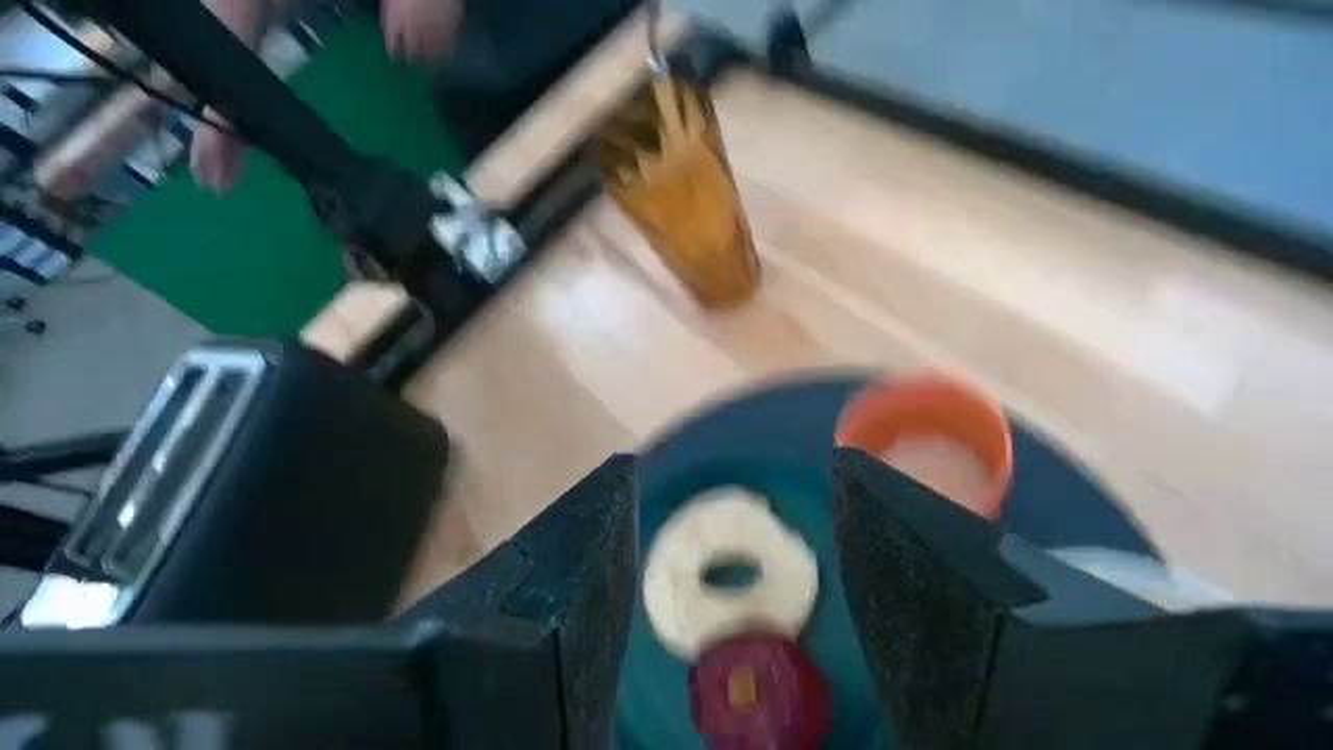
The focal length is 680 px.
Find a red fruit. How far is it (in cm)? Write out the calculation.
Location: (757, 680)
Edge pixels: (690, 691), (827, 691)
Size in pixels = 827 - 690 = 137 px
Real size: about 6.7 cm
Depth = focal length * real size / size in pixels = 680 * 6.7 / 137 = 33.3 cm
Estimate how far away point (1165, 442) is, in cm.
37.3
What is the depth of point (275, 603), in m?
0.434
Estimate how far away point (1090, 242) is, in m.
0.447
